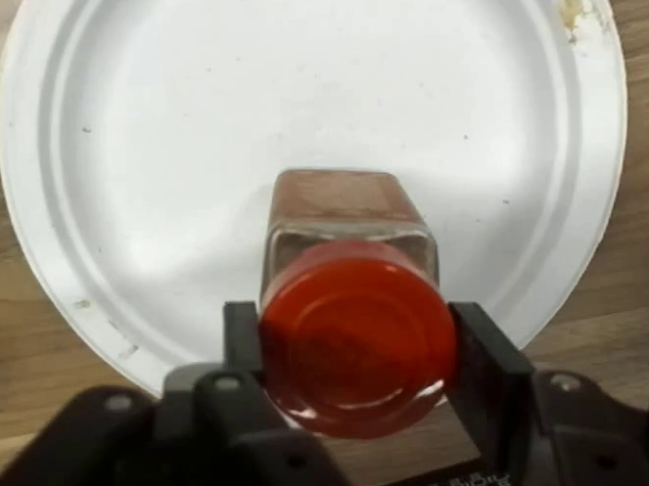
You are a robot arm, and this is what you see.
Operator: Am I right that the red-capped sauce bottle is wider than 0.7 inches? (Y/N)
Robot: Y
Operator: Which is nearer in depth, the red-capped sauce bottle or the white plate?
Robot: the red-capped sauce bottle
